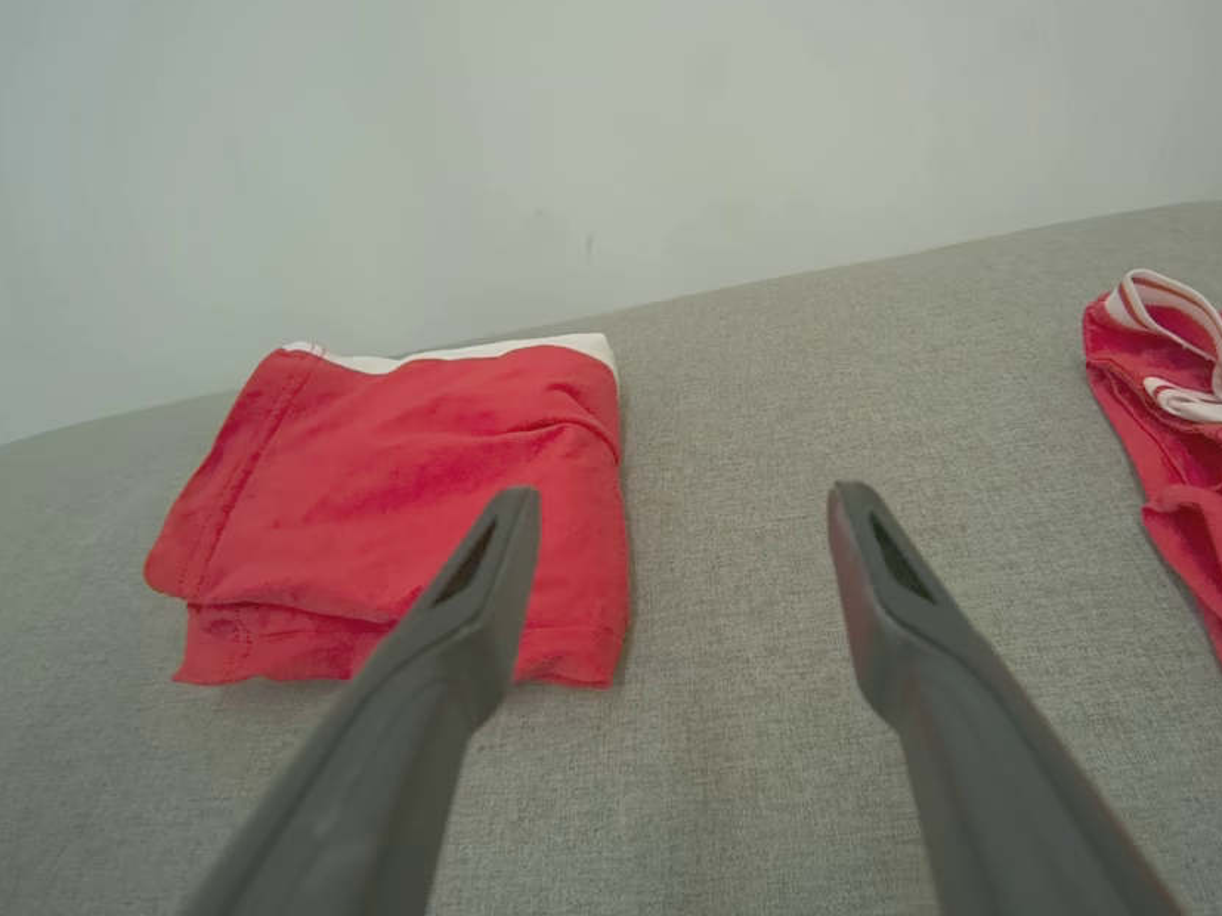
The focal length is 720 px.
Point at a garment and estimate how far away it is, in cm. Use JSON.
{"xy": [370, 448], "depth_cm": 26.8}
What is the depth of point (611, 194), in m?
0.59
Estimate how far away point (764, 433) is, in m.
0.31
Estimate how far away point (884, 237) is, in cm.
60.7
